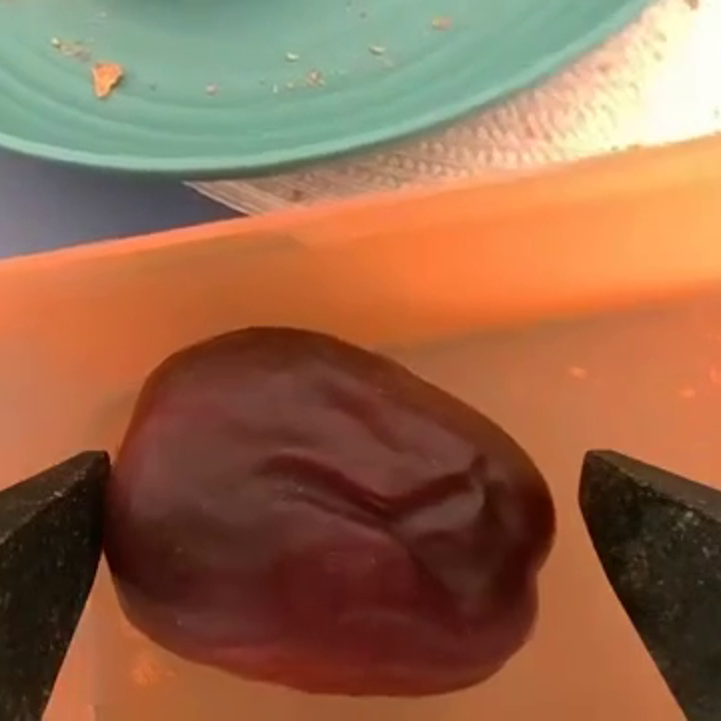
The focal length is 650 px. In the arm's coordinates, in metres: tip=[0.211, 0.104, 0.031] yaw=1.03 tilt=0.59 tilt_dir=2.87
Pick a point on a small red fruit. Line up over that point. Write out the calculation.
Small red fruit: at (327, 509)
Going straight down, the gripper lands at: (344, 474)
Gap right in the picture ≈ -0.001 m
Gap up in the picture ≈ -0.005 m
Picture right, in the arm's axes = (cos(yaw), sin(yaw)) = (cos(1.03), sin(1.03)) = (0.515, 0.857)
Picture up, in the arm's axes = (-sin(yaw), cos(yaw)) = (-0.857, 0.515)
Move = gap right · picture right + gap up · picture up = -0.001 · (0.515, 0.857) + (-0.005) · (-0.857, 0.515) = (0.004, -0.003) m
New position = tip + move = (0.211, 0.104) + (0.004, -0.003) = (0.215, 0.101) m
Length of the move = √(0.004² + (-0.003)²) = 0.005 m
Lined up to begin with (within 0.02 m)? 0.005 < 0.02, so yes
